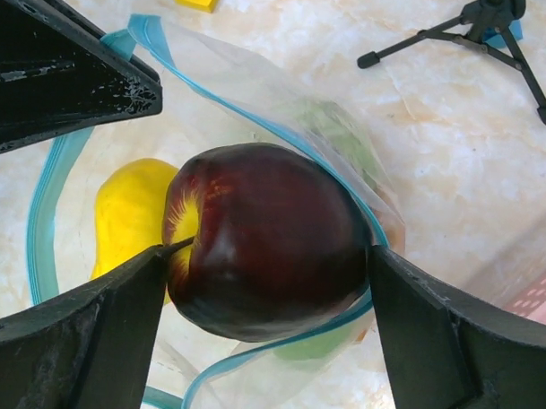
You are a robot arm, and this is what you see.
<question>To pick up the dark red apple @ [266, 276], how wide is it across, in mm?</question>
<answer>77 mm.</answer>
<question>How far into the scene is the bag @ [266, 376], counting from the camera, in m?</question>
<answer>0.364 m.</answer>
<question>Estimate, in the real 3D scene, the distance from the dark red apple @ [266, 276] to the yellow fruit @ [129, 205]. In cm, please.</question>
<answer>7.5 cm.</answer>
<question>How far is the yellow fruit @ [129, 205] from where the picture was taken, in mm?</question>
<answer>164 mm.</answer>
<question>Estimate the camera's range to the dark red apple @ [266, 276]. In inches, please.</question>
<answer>4.9 in.</answer>
